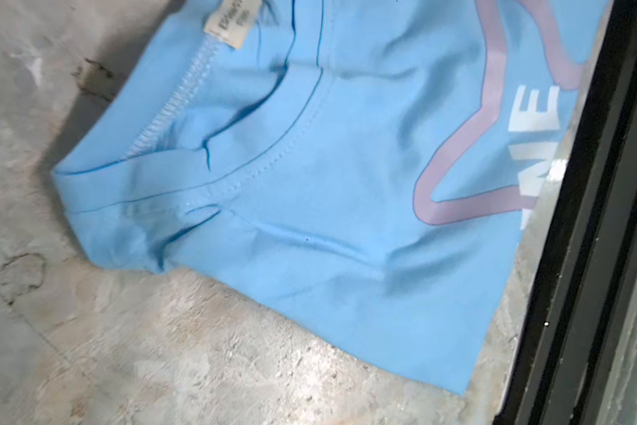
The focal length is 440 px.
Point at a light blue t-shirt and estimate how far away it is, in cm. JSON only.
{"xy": [325, 165], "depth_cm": 22.2}
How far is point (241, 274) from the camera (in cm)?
20.5
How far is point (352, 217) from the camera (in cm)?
22.7
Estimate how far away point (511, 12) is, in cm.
25.0
